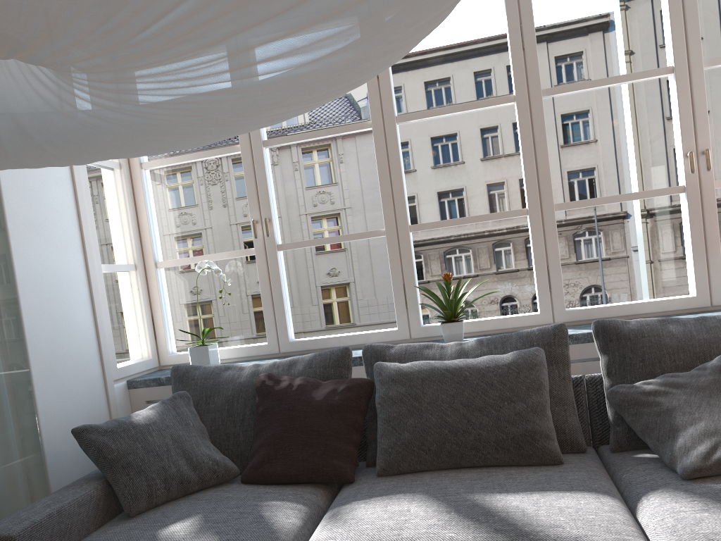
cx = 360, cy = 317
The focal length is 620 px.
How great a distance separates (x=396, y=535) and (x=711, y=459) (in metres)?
0.96

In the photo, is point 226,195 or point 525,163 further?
point 226,195

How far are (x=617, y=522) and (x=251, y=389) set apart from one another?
1480 millimetres

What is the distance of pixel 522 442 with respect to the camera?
2.15 m

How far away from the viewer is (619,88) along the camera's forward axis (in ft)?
165

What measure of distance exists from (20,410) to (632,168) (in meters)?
25.6

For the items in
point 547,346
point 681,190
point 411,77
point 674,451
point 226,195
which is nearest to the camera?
point 674,451

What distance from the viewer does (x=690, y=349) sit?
7.30 feet

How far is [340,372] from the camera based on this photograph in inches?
101

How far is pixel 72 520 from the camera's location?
205 cm

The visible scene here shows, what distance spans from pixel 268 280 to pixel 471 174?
5596cm

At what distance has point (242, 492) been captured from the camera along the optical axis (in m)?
2.26

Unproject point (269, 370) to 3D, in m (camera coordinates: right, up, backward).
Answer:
(-0.38, -0.23, -2.63)

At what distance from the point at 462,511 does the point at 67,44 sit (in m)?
1.58

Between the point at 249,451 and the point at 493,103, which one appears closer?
the point at 249,451

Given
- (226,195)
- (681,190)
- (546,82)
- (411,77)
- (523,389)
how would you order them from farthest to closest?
1. (226,195)
2. (411,77)
3. (546,82)
4. (681,190)
5. (523,389)

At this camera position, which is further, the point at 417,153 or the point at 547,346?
the point at 417,153

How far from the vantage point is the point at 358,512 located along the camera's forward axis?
1.95 metres

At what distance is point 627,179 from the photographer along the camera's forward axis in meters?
50.9

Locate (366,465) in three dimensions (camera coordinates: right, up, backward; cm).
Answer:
(2, -59, -246)

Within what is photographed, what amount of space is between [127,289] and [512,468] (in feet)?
123

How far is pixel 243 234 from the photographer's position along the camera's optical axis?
62370 mm

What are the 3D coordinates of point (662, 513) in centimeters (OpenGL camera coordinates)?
(82, -53, -170)
